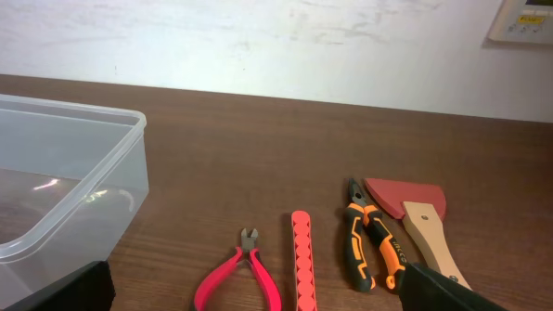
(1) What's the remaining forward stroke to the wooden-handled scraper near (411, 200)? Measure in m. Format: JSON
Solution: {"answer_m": 0.238}
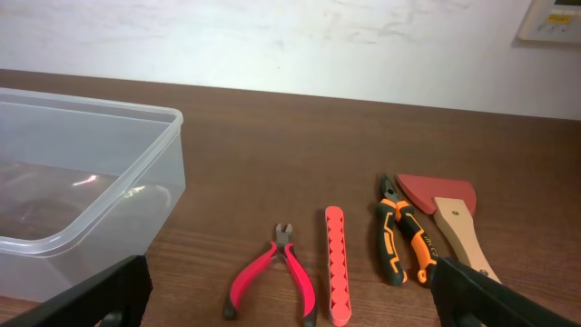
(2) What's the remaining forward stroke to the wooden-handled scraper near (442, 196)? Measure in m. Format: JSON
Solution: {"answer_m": 0.238}
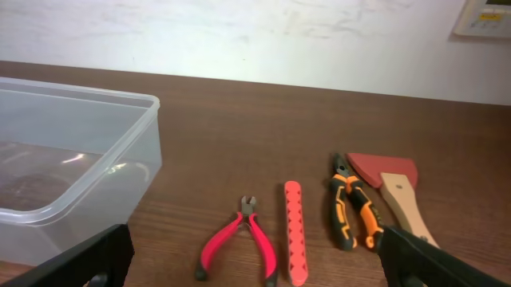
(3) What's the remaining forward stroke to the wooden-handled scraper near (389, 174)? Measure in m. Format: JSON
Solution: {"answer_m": 0.227}
